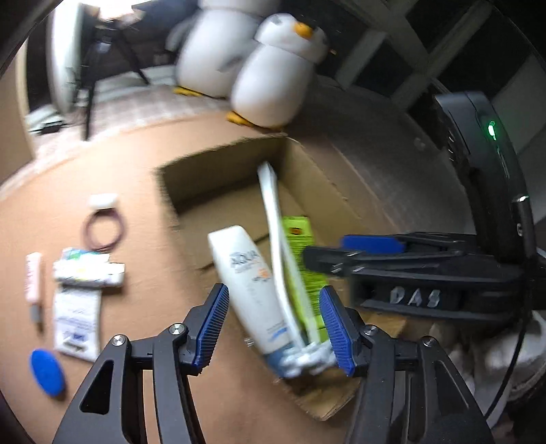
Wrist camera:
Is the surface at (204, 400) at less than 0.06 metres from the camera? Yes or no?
No.
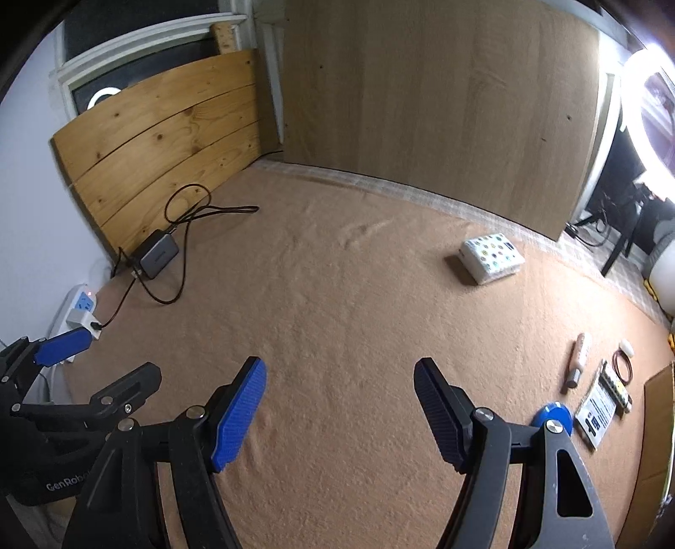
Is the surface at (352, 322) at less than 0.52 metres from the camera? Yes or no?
Yes.
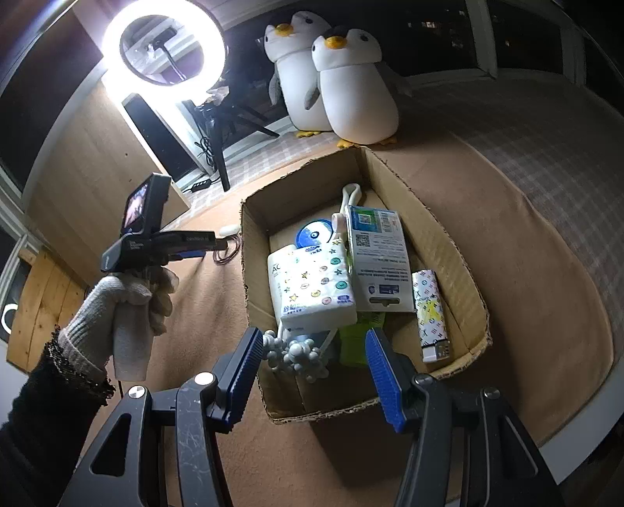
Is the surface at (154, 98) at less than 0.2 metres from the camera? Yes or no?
No.
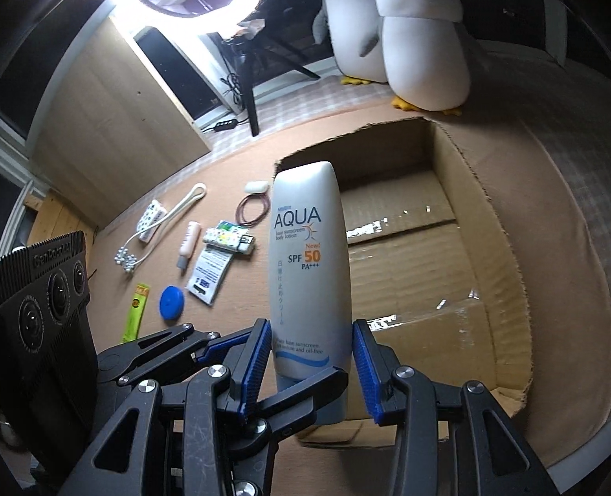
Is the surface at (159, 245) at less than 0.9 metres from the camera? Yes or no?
Yes.
